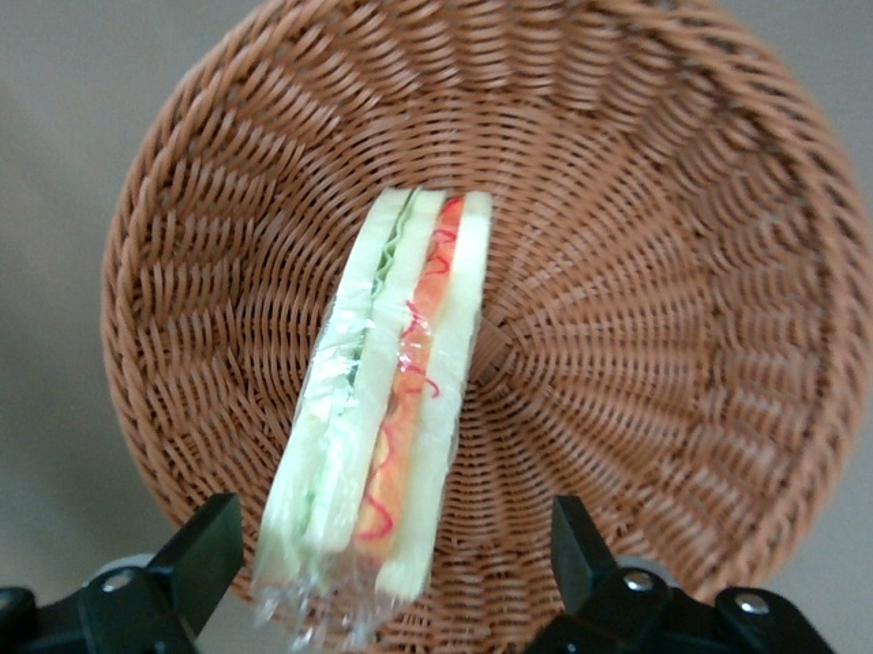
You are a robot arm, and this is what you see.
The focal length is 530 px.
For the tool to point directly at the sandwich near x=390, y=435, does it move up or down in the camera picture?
Up.
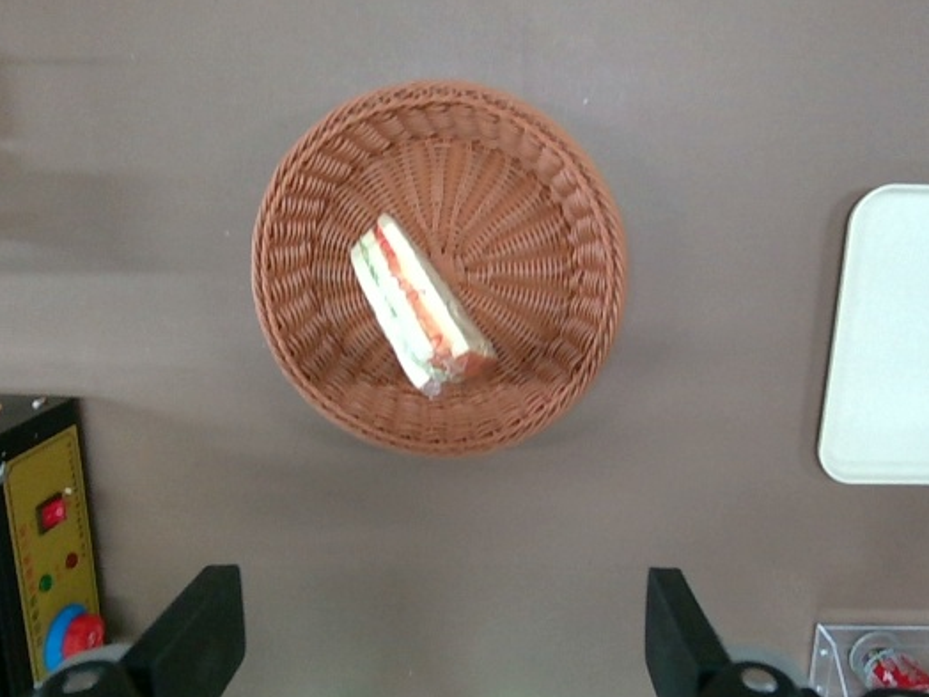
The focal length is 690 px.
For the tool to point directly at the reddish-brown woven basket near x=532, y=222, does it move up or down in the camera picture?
Up.
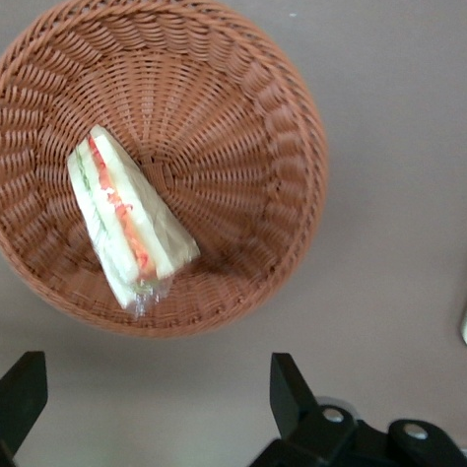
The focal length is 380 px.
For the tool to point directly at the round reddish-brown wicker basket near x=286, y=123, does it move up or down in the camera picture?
Up.
